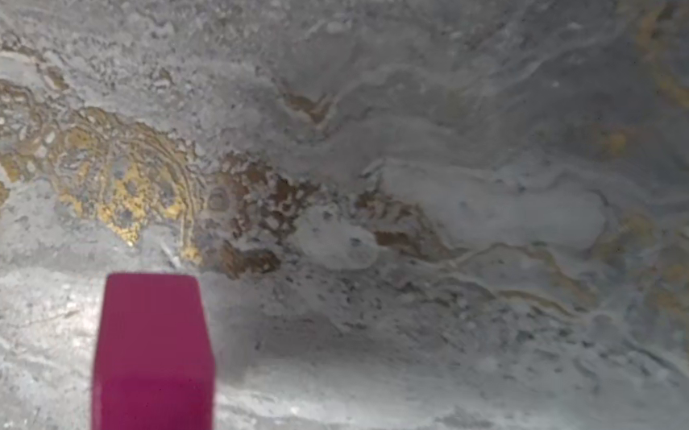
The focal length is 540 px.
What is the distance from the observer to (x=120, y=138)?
11.7 centimetres

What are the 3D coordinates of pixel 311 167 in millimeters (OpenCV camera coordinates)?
(-8, -10, 120)

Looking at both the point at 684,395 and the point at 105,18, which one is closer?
the point at 105,18

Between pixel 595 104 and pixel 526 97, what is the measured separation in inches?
0.44

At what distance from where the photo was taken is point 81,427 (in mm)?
137

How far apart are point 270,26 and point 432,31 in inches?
1.21

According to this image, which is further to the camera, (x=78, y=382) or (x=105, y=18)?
(x=78, y=382)

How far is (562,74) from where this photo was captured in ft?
0.385

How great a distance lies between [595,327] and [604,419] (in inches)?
0.73

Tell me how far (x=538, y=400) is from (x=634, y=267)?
0.101ft

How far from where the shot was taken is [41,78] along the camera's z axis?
0.368 feet

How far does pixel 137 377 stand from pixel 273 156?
63 millimetres

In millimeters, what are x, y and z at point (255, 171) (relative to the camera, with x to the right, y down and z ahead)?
(-20, -9, 120)

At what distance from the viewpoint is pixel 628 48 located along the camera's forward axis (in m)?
0.117

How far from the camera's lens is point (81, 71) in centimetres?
11.2

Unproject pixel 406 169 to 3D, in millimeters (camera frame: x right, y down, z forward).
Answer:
(11, -9, 121)

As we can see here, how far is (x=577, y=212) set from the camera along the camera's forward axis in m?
0.124

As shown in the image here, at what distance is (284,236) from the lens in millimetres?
124

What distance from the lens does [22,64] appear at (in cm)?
11.1
